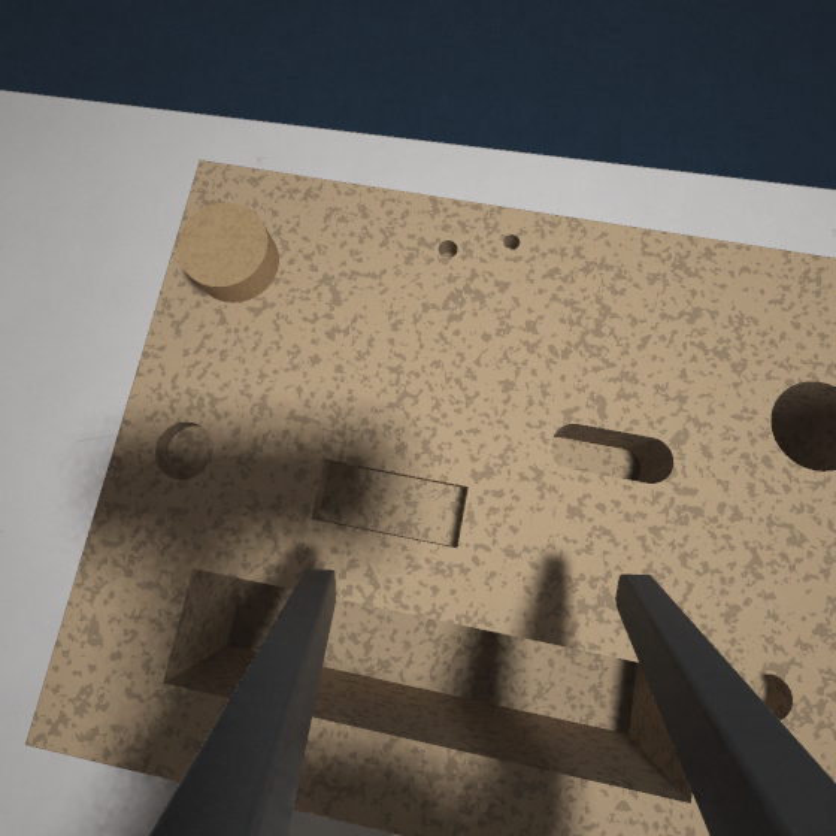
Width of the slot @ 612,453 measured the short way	1.2 cm
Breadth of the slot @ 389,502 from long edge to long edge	1.6 cm
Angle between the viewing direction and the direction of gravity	11 deg
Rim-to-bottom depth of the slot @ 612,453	2.3 cm
